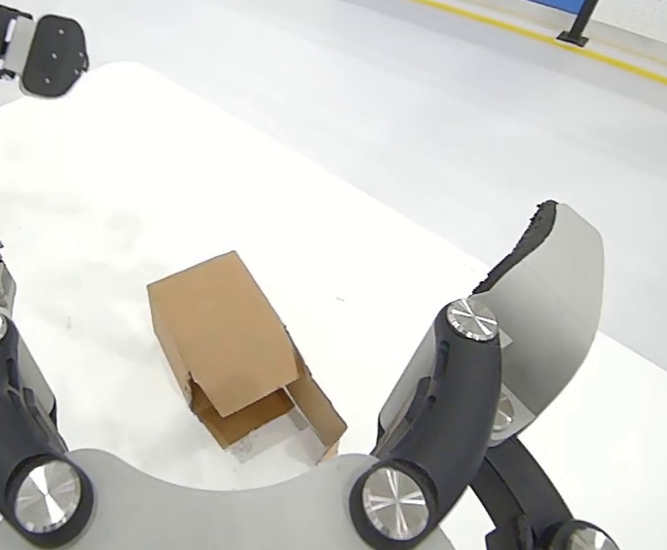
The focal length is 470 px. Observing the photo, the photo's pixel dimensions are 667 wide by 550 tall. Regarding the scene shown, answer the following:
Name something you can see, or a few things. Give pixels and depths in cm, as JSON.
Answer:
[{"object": "carton", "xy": [227, 327], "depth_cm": 36.0}]

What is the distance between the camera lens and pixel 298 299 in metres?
0.48

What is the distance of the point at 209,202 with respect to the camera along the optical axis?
1.785 feet

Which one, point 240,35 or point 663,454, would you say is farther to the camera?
point 240,35

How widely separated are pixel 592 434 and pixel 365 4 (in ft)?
8.20

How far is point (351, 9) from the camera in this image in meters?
2.32

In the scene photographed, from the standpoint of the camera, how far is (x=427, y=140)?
5.558 ft

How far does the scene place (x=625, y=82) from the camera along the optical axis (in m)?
2.16

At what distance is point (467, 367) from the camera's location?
0.282ft

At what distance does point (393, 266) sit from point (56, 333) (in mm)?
345

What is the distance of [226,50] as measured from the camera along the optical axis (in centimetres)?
192.5

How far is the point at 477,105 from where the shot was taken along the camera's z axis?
188.7cm

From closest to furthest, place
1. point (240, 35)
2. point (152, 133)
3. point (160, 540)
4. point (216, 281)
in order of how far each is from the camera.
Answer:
point (160, 540), point (216, 281), point (152, 133), point (240, 35)

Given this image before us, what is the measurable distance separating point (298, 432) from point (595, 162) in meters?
1.73

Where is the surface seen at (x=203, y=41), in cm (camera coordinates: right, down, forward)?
(-60.9, -105.9, 194.5)

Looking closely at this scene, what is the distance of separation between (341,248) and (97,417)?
0.29 meters

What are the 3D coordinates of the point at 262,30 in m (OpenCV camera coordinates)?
(-0.349, -1.165, 2.076)

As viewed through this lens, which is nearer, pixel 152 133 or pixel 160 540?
pixel 160 540
